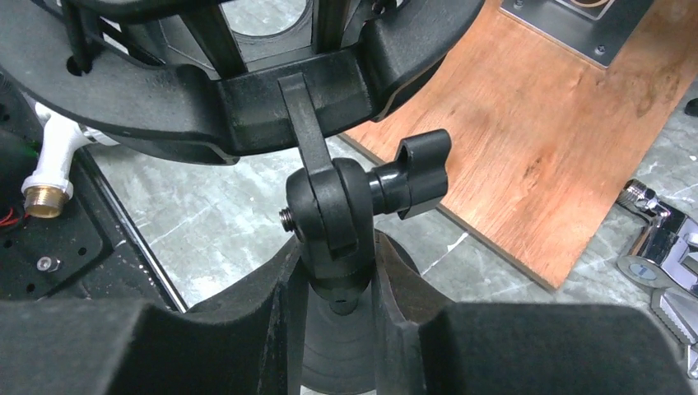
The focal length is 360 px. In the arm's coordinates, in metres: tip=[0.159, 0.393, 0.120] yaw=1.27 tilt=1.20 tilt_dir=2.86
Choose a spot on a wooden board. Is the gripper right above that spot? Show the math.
Wooden board: pixel (553, 121)
Where the gripper would land: (341, 240)
Offset right in the image ≈ 0.151 m
Offset up in the image ≈ 0.110 m
Image right, in the arm's axes = (cos(yaw), sin(yaw)) = (cos(1.27), sin(1.27)) = (0.296, 0.955)
Image up, in the arm's axes = (-sin(yaw), cos(yaw)) = (-0.955, 0.296)
Move = offset right × image right + offset up × image up = 0.151 × (0.296, 0.955) + 0.110 × (-0.955, 0.296) = (-0.060, 0.177) m
New position = tip + move = (0.159, 0.393) + (-0.060, 0.177) = (0.099, 0.570) m
Length of the move = √((-0.060)² + 0.177²) = 0.187 m
Lined up (within 0.02 m)? 0.187 ≥ 0.02, so no
